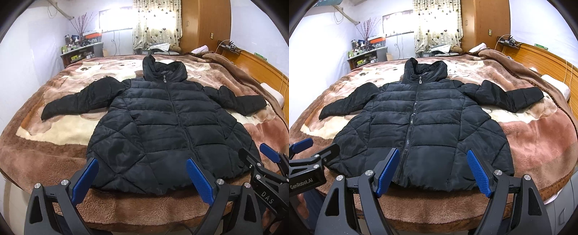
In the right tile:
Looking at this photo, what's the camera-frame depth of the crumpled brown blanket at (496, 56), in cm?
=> 64.4 cm
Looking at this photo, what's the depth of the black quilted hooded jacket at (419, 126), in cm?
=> 29.7 cm
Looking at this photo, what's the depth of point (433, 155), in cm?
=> 21.6 cm
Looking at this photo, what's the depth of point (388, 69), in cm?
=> 91.7 cm
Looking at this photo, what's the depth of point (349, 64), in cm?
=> 147.6 cm
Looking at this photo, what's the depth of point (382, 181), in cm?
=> 6.7 cm
